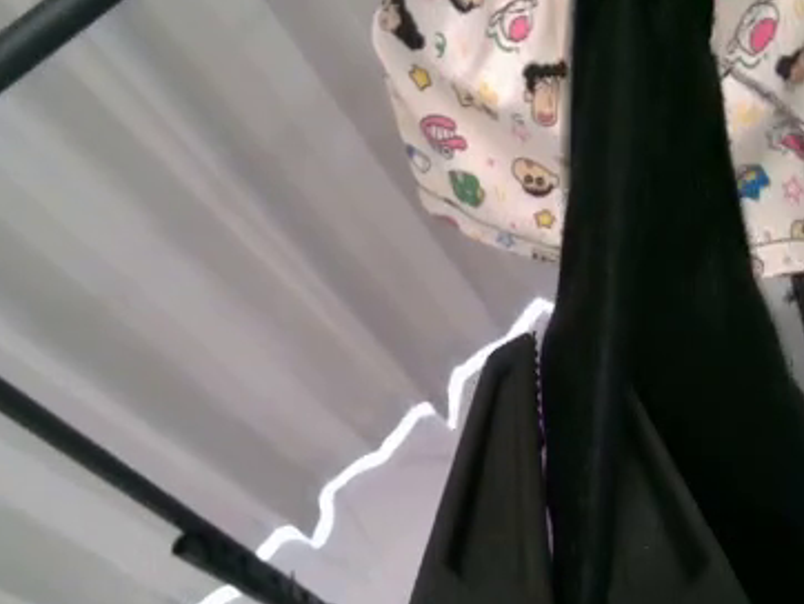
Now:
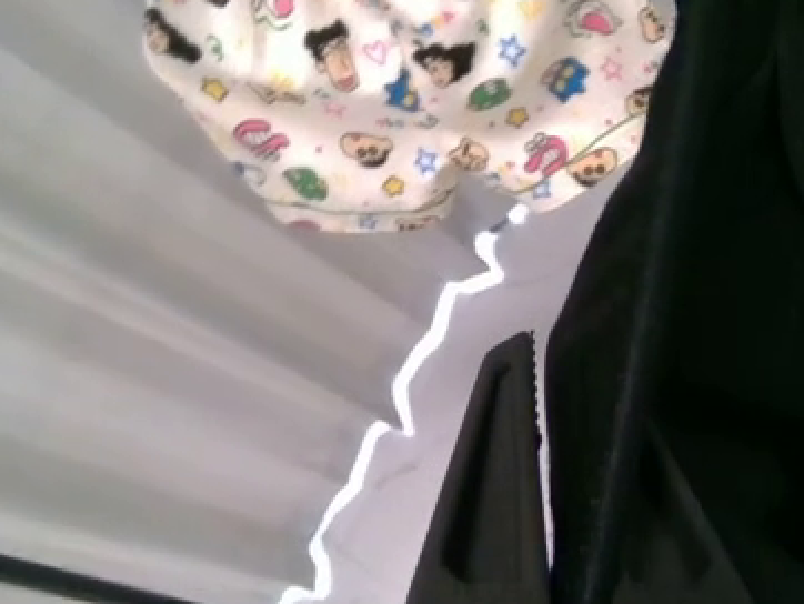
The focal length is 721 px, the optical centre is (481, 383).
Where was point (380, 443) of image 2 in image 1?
[420, 423]
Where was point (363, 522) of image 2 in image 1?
[377, 490]
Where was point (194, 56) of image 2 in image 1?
[417, 45]
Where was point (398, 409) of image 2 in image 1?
[449, 398]
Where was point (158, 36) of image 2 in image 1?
[392, 16]
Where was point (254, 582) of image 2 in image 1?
[257, 510]
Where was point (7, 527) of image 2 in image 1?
[66, 380]
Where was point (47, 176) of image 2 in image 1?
[220, 77]
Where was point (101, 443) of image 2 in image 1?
[174, 334]
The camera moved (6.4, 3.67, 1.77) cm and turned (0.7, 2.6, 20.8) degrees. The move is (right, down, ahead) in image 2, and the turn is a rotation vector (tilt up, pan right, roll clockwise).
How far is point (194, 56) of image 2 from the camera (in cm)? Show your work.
In image 1: (417, 45)
Lens distortion: small
With the camera's turn undone = (417, 45) rotated by (-0.7, -2.6, -20.8) degrees = (270, 103)
Disparity in x = 270 - 194 = 76 px
Pixels from centre = 270 - 481 = -211 px
Depth = (focal length * move right - pixels from centre * move ahead) / disparity = (721 * 6.4 - (-211) * 1.77) / 76 = (4614.4 - (-373.47)) / 76 = 4987.87 / 76 = 65.6 cm
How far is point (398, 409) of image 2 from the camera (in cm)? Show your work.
In image 1: (449, 398)
Lens distortion: small
With the camera's turn undone = (449, 398) rotated by (-0.7, -2.6, -20.8) degrees = (426, 423)
Disparity in x = 426 - 398 = 28 px
Pixels from centre = 426 - 481 = -55 px
Depth = (focal length * move right - pixels from centre * move ahead) / disparity = (721 * 6.4 - (-55) * 1.77) / 28 = (4614.4 - (-97.35)) / 28 = 4711.75 / 28 = 168.3 cm
